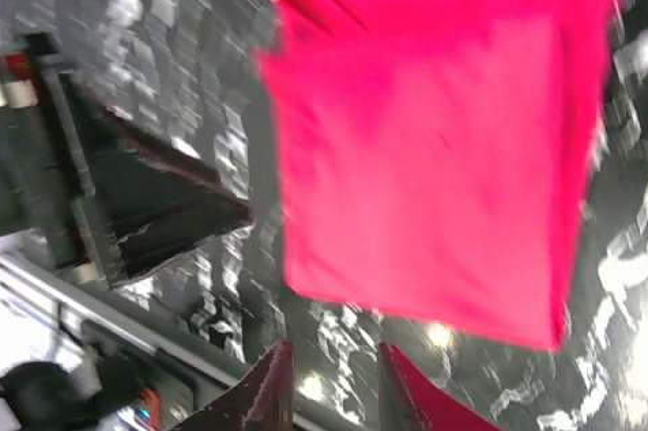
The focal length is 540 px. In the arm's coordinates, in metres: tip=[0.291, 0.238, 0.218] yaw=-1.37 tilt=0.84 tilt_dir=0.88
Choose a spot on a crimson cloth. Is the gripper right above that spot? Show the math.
Crimson cloth: at (436, 82)
Going straight down, the gripper lands at: (526, 253)
Error right in the image ≈ -0.053 m
Error up in the image ≈ 0.091 m
Image right, in the arm's axes = (cos(yaw), sin(yaw)) = (cos(-1.37), sin(-1.37)) = (0.199, -0.980)
Image up, in the arm's axes = (-sin(yaw), cos(yaw)) = (0.980, 0.199)
Move = error right × image right + error up × image up = -0.053 × (0.199, -0.980) + 0.091 × (0.980, 0.199) = (0.079, 0.070) m
Goal = tip + move = (0.291, 0.238) + (0.079, 0.070) = (0.370, 0.308) m
Length of the move = √(0.079² + 0.070²) = 0.106 m
Lined up (within 0.02 m)? 0.106 ≥ 0.02, so no
